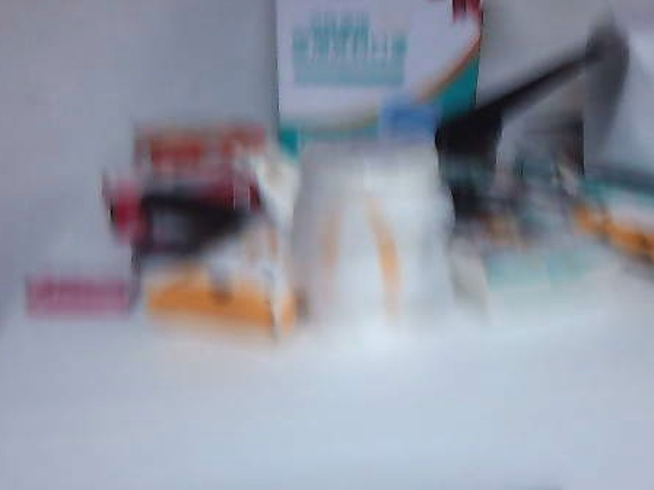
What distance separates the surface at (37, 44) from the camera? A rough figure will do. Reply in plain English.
In this image, the depth of the surface at (37, 44) is roughly 0.76 meters.
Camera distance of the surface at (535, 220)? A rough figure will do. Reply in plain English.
From the look of it, the surface at (535, 220) is 0.52 meters from the camera.
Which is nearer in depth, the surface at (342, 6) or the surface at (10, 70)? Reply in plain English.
Of the surface at (342, 6) and the surface at (10, 70), the lower depth value goes to the surface at (342, 6).
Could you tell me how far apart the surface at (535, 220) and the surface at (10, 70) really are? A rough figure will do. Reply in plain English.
distance from the surface at (535, 220) to the surface at (10, 70) is roughly 0.59 meters
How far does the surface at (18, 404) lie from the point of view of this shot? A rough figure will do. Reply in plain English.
The camera depth at the surface at (18, 404) is 0.37 meters.
